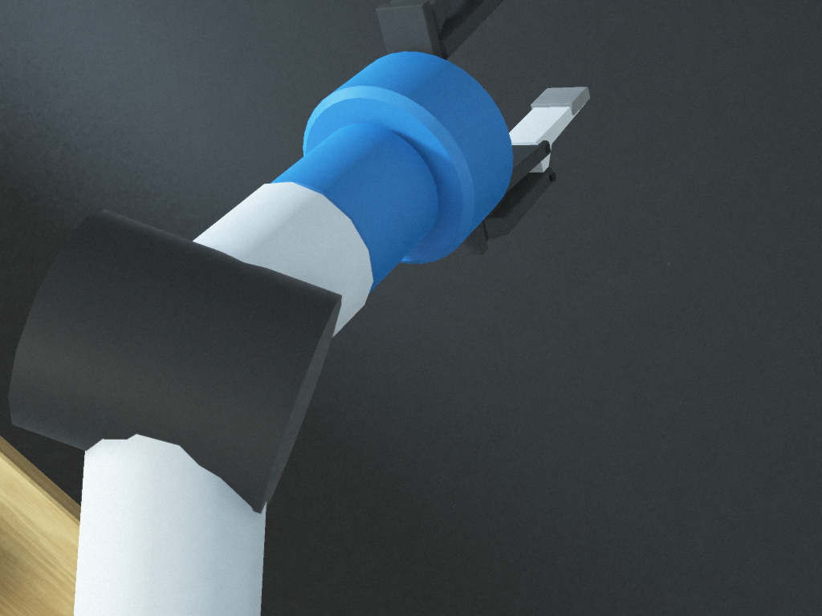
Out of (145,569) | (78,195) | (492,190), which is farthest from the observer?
(78,195)

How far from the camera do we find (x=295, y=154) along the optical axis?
53.47 inches

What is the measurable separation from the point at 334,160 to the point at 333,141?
16 millimetres

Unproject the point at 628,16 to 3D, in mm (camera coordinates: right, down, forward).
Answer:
(262, -352, 1357)

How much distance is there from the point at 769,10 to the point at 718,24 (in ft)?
0.21

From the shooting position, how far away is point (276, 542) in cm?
136.1

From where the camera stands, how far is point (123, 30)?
135.7 cm

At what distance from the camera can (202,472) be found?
0.33 m

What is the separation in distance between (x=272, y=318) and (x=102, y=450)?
64 mm

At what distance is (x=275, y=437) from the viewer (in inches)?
12.71

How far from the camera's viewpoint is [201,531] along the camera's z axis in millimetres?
329

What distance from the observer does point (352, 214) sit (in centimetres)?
39.1

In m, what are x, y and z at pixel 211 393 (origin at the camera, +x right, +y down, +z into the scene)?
(-0.057, 0.025, 0.323)

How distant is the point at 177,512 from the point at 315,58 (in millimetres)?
1093

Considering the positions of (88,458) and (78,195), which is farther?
(78,195)

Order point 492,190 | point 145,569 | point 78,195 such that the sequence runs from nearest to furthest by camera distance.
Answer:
point 145,569, point 492,190, point 78,195

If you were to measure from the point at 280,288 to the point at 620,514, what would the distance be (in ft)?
3.58

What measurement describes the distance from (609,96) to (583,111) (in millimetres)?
36

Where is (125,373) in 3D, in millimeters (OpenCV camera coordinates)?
(-82, 19, 323)

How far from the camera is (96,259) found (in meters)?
0.33

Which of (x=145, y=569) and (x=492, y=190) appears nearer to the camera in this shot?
(x=145, y=569)

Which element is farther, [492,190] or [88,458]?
[492,190]

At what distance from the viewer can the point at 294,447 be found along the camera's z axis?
4.463 feet
